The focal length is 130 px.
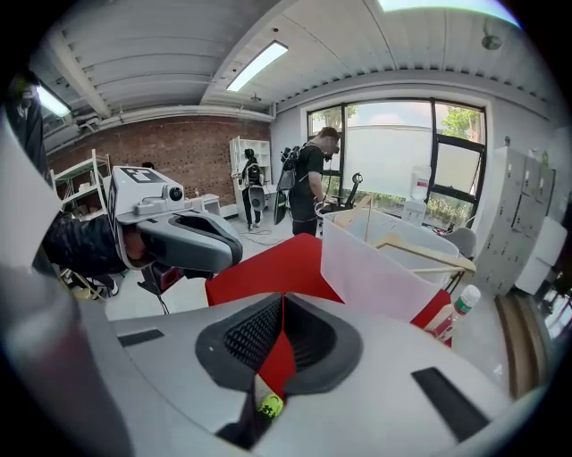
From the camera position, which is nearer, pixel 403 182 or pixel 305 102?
pixel 403 182

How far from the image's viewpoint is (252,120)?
9.776 feet

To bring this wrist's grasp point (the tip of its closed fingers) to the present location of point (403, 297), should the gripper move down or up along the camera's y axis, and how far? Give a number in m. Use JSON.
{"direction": "down", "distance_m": 0.084}

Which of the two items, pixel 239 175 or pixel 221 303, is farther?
pixel 239 175

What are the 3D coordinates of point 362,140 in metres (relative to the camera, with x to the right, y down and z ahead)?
(1.535, -1.746, 2.238)

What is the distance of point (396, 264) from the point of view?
202 millimetres

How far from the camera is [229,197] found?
3.27m

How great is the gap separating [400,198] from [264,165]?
10.701 feet

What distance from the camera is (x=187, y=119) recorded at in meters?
2.01

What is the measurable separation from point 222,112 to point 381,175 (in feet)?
11.52

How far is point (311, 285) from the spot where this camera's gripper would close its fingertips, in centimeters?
39.4

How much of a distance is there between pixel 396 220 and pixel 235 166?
10.722 ft

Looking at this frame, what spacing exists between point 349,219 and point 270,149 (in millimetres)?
3889

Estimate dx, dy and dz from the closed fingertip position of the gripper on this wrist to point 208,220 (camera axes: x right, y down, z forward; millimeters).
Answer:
(-88, -62, 47)

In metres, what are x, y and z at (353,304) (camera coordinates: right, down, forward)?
(0.196, 0.225, 0.338)

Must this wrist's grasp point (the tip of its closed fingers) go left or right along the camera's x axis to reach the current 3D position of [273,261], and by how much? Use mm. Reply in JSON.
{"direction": "left", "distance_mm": 47}

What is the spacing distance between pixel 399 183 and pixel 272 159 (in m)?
3.23

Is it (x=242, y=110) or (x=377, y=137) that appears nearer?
(x=377, y=137)

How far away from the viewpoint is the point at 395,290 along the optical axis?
212 mm

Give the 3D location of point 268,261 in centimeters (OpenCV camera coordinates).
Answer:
(-7.7, 15.1, 59.1)

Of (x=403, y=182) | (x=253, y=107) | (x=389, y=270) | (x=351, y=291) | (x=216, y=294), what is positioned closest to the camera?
(x=389, y=270)

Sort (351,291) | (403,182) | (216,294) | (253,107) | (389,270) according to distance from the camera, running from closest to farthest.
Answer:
(389,270) < (351,291) < (216,294) < (403,182) < (253,107)

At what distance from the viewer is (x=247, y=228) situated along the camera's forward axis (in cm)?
287.0

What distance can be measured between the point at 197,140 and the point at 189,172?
727 mm

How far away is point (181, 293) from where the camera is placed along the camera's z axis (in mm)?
1283

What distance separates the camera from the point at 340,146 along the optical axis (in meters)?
2.54

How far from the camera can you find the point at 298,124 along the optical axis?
278.1cm
